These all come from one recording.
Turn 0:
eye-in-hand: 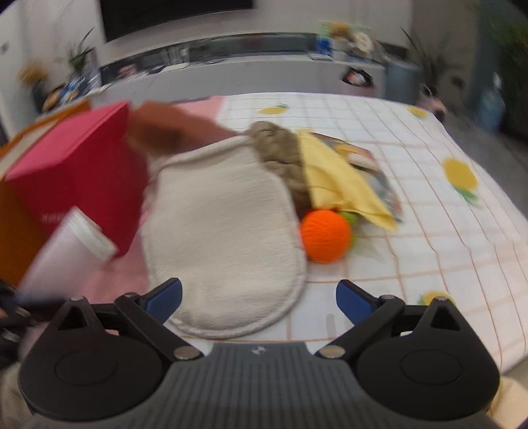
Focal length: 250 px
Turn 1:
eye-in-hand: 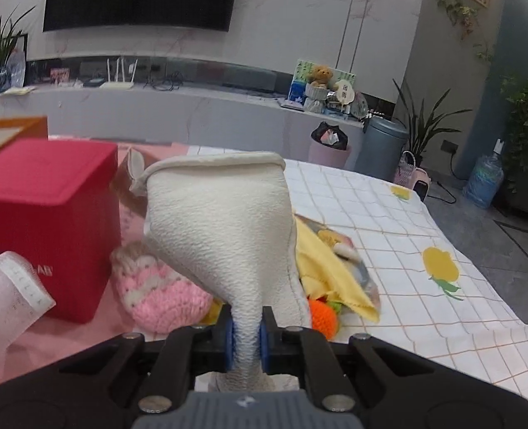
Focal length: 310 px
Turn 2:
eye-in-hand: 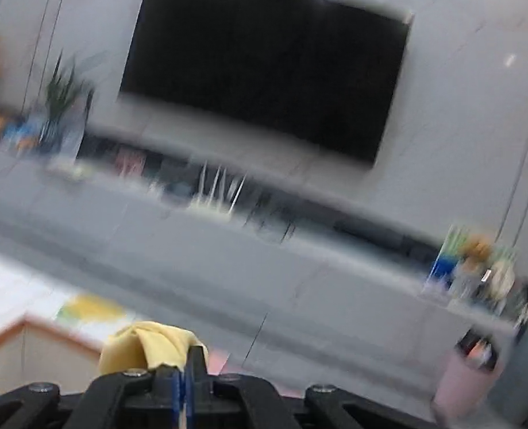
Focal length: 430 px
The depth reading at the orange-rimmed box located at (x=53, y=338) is 35.1 cm.
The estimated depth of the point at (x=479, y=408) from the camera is 146.8 cm.
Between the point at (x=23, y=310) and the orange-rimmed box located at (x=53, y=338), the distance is 23.3 cm.
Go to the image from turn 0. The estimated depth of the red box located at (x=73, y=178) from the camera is 14.5 cm.
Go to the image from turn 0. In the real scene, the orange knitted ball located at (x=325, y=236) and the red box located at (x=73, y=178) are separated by 19.9 cm, point to point.
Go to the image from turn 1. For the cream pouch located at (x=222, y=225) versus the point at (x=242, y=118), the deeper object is the point at (x=242, y=118).
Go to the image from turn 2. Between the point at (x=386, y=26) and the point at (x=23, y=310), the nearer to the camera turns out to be the point at (x=23, y=310).
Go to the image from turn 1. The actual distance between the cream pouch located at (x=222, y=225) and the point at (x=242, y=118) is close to 159.0 cm.
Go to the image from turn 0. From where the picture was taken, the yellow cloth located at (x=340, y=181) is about 20.8 cm away.
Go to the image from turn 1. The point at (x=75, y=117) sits 150.2 cm from the camera.
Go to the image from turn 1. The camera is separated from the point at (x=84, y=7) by 129.4 cm.
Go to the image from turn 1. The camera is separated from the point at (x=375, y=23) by 159.4 cm.
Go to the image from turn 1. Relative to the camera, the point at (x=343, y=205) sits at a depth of 50.4 cm.
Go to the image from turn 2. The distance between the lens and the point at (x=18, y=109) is 205.7 cm.
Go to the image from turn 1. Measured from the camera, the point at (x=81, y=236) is 19.5 cm away.
